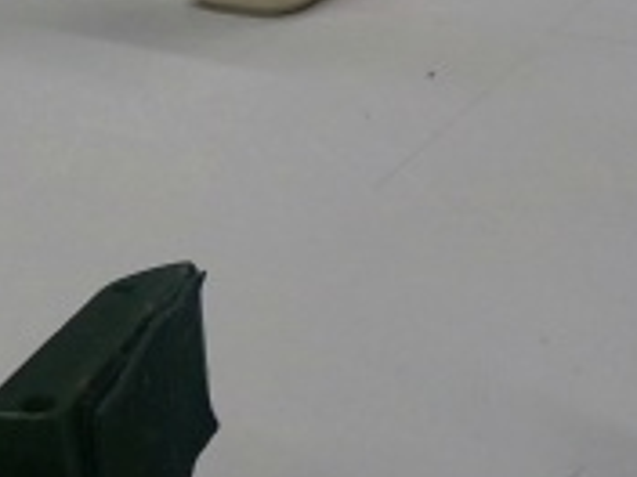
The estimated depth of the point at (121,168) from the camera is 11 in.
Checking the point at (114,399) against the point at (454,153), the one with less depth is the point at (114,399).
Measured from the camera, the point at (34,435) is 3 in away.
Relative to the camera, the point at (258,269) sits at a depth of 9 in.
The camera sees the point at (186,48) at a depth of 15 in.
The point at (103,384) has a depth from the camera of 3 in.
